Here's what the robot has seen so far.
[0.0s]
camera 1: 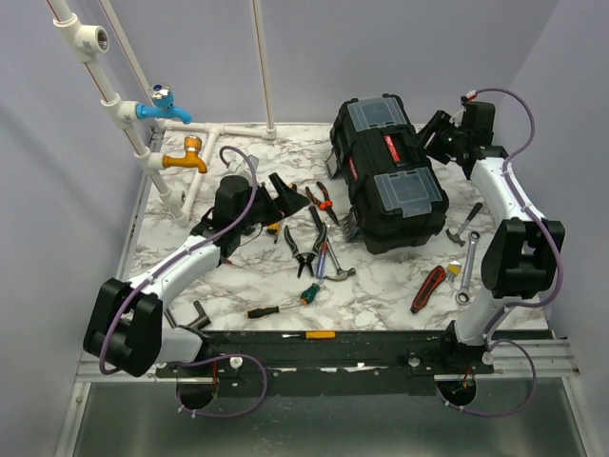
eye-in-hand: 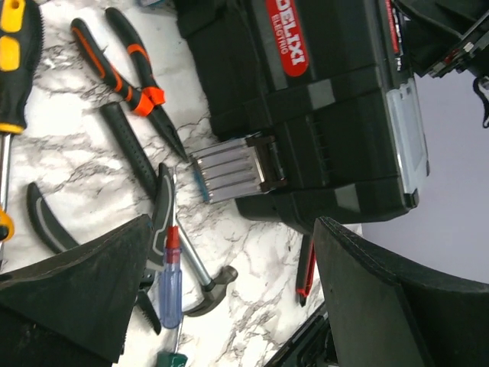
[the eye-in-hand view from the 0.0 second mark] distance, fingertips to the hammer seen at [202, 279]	209 mm
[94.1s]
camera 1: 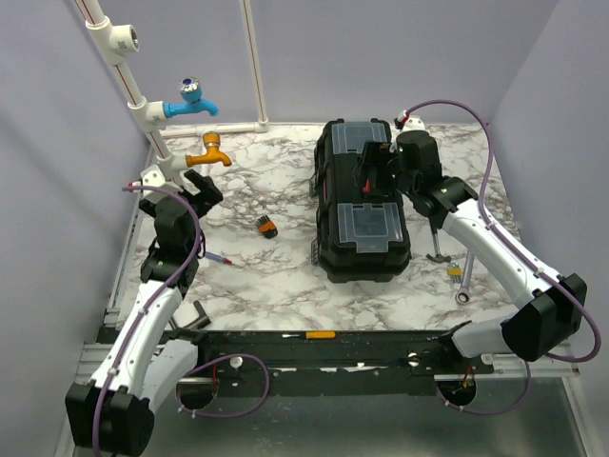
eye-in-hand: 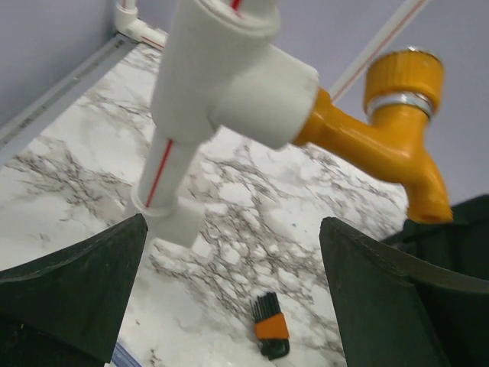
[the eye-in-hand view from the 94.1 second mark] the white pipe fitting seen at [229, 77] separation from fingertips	69 mm
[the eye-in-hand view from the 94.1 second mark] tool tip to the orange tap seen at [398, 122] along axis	35 mm
